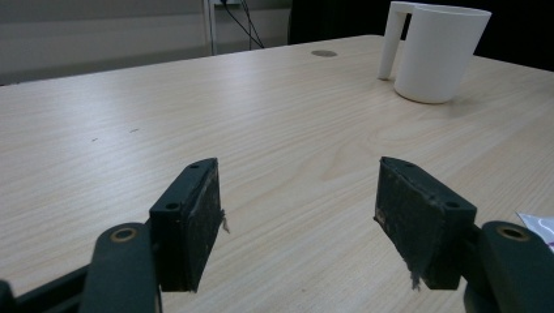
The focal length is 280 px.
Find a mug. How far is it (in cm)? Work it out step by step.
Position in the image: (435, 54)
Opposite edges: (383, 42), (469, 60)
Size in the image = sqrt((469 - 383)^2 + (60 - 42)^2) = 88 px
Real size ≈ 10.3 cm
Depth = focal length * real size / size in the image = 280 * 10.3 / 88 = 32.8 cm
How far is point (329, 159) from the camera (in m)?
0.23
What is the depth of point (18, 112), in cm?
27.3
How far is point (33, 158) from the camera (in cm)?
21.3
